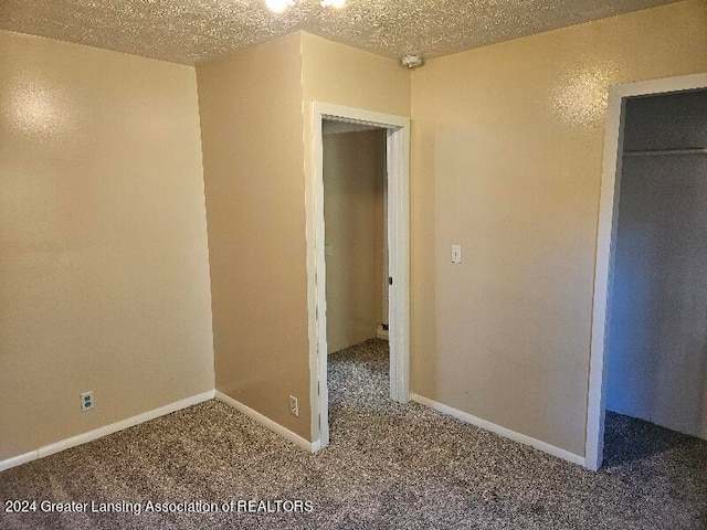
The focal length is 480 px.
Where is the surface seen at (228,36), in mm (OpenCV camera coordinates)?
(-691, -1258, 2625)

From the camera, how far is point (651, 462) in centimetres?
267

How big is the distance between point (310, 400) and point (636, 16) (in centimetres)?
261

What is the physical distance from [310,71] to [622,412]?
300cm

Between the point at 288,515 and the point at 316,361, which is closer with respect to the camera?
the point at 288,515

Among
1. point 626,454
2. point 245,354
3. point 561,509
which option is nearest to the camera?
point 561,509

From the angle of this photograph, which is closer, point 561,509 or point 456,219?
point 561,509

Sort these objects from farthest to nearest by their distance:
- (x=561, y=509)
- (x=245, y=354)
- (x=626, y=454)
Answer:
(x=245, y=354)
(x=626, y=454)
(x=561, y=509)

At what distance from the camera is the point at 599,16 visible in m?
2.33

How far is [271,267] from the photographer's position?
9.68ft

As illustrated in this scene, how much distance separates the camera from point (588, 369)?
2.61 metres

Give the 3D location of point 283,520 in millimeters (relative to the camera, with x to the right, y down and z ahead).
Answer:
(-334, 1219, 2270)

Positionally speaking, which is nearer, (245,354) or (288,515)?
(288,515)

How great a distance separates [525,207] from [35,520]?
9.82 feet

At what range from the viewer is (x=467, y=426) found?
10.3 feet

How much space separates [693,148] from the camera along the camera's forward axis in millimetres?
2830

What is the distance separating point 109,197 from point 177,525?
193 centimetres

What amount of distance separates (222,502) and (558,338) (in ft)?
6.60

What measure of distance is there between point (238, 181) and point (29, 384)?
1706 mm

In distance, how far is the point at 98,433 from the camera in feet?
9.97

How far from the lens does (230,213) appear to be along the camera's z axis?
3211 mm

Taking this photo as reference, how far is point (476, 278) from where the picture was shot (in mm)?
3031

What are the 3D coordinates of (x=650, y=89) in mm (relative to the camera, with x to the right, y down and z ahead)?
(1406, -830, 2256)
